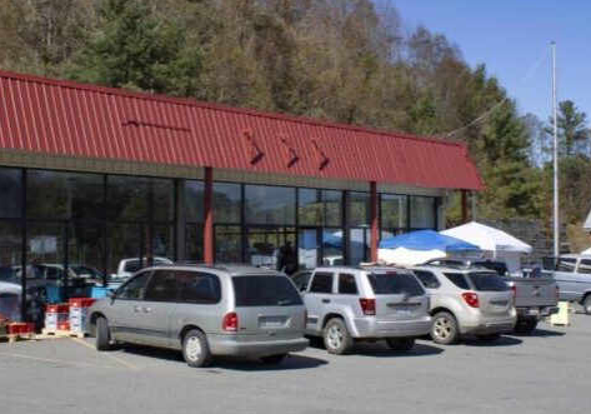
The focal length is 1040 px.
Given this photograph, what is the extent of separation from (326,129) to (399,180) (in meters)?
3.70

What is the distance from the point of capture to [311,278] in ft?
67.6

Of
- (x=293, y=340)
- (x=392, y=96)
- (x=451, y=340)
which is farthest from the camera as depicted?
(x=392, y=96)

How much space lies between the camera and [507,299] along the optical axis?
2258 centimetres

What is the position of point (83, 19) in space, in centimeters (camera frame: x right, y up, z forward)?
(-1072, 945, 5158)

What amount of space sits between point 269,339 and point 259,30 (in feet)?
139

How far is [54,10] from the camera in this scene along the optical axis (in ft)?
177

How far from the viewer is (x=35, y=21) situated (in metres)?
52.9

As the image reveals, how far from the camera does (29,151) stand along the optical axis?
72.3 feet

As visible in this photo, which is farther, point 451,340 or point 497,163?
point 497,163

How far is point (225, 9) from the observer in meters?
56.5

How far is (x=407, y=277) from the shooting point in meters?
20.1

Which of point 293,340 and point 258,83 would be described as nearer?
point 293,340

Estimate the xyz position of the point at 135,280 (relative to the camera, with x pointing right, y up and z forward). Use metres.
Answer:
(-2.94, -1.35, 19.02)

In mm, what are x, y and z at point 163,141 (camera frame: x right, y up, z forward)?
(-3186, 1562, 24778)

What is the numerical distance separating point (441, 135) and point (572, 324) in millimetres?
43243

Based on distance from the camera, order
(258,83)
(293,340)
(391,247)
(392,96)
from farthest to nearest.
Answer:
(392,96)
(258,83)
(391,247)
(293,340)

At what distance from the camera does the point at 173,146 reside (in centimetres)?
2501

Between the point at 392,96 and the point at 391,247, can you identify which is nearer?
the point at 391,247

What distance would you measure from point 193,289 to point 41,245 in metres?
6.80

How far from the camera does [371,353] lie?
66.9ft

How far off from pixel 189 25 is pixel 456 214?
1198 inches

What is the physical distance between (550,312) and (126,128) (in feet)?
39.9
